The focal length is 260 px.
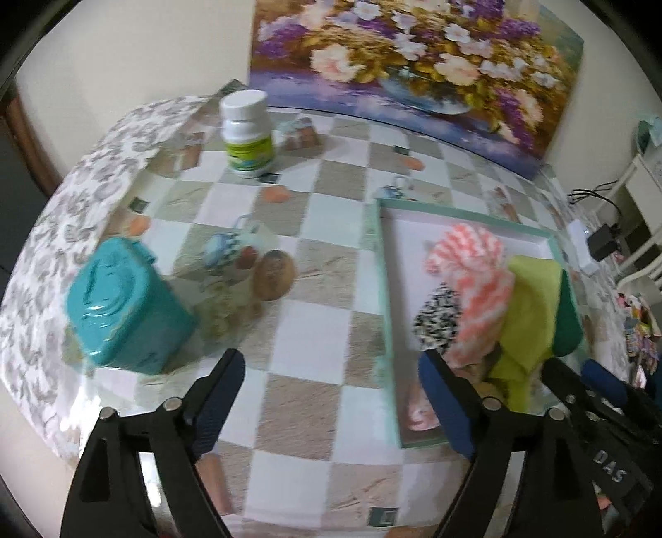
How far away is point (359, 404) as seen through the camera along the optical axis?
190 mm

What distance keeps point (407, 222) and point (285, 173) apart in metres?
0.160

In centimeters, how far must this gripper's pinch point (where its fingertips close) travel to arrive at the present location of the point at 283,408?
9.1

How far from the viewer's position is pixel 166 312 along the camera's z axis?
15.1 cm

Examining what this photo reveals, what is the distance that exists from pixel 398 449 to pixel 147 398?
8.77 inches

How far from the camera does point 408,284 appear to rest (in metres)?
0.238

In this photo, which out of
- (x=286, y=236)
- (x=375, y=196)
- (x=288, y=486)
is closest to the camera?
(x=288, y=486)

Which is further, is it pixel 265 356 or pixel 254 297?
pixel 254 297

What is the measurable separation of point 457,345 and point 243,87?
584 mm

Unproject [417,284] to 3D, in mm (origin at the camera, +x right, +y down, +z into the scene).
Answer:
(86, 0, 239)

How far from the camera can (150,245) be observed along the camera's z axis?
0.230 metres

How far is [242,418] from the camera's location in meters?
0.175

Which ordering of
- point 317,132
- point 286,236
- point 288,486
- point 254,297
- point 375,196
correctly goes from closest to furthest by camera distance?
point 288,486
point 254,297
point 286,236
point 375,196
point 317,132

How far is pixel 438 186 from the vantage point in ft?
1.019

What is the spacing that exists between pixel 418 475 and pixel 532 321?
6.44 inches

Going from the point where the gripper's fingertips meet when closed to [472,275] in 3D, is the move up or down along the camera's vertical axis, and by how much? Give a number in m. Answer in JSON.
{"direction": "up", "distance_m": 0.041}

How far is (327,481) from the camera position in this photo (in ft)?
0.516

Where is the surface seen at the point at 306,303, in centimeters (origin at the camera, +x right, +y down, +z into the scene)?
(-2.1, 1.7, 22.4)

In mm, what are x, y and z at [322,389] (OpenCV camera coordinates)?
(-6, 85, 193)

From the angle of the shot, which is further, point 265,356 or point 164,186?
point 164,186

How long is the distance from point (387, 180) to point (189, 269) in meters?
0.256

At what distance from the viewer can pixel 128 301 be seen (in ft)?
0.393

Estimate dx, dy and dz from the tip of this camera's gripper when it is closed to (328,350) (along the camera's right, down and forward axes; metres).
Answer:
(-0.001, 0.020, 0.078)

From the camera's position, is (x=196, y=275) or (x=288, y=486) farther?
(x=196, y=275)

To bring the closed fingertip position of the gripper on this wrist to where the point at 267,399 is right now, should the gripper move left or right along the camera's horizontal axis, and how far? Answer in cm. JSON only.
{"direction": "left", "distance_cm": 5.0}

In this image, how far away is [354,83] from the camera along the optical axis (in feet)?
1.063

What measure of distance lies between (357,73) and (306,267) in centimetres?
34.4
